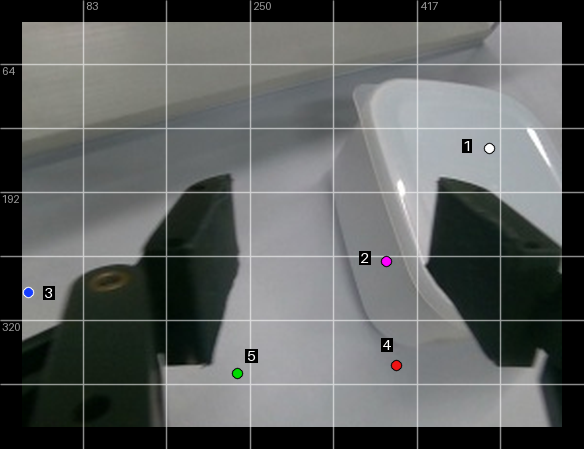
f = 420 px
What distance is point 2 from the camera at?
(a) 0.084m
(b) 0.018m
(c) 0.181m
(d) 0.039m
(c) 0.181m
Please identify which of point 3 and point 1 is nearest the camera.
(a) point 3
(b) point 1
(a) point 3
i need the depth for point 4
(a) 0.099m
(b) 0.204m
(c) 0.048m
(b) 0.204m
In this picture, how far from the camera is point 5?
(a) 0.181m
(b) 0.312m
(a) 0.181m
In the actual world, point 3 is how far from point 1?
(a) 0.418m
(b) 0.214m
(b) 0.214m
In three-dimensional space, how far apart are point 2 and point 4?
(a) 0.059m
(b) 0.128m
(a) 0.059m
